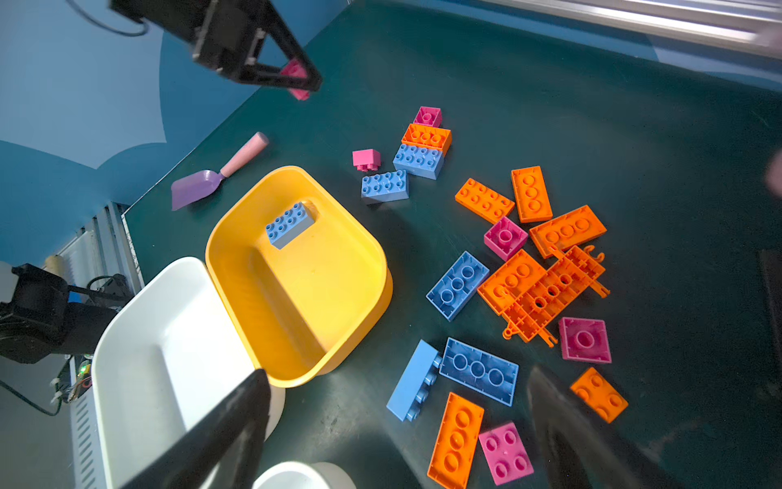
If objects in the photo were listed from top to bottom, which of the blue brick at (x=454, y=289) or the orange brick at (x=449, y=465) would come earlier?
the blue brick
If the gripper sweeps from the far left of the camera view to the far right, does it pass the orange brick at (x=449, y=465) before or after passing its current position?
after
